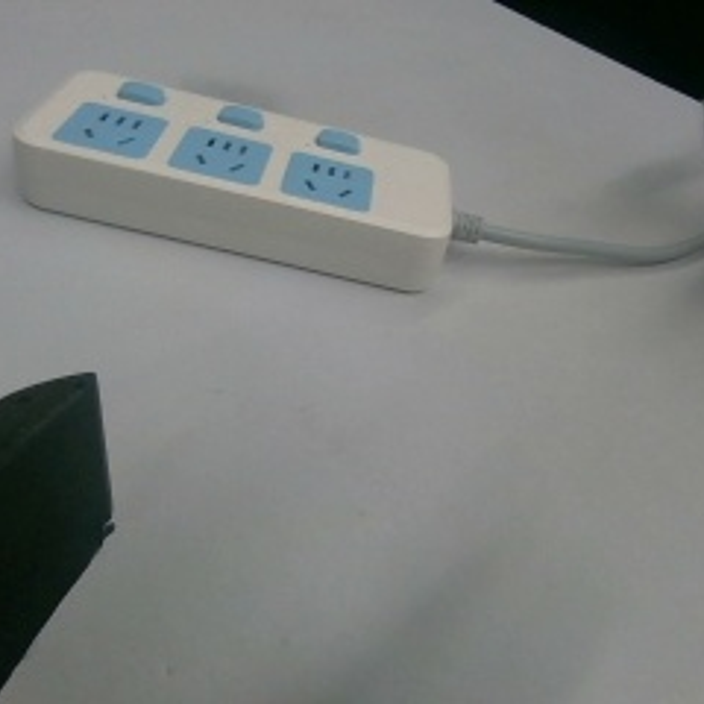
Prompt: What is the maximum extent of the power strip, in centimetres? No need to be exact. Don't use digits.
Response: seventeen centimetres

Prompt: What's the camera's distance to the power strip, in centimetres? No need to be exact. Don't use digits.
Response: twenty-three centimetres

